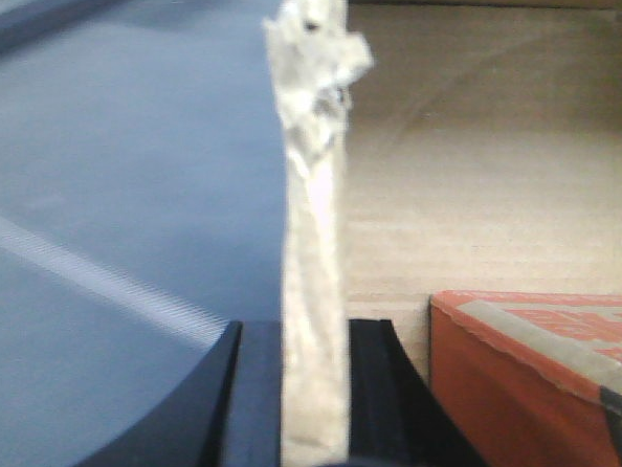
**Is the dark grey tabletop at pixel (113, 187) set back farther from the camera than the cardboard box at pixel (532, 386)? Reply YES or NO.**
YES

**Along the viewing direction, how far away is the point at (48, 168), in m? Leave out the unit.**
0.711

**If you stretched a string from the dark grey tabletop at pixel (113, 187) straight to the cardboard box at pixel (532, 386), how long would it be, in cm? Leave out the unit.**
62.7

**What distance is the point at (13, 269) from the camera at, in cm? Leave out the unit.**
56.4

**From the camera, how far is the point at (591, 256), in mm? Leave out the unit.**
267

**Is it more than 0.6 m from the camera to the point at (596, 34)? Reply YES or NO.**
NO

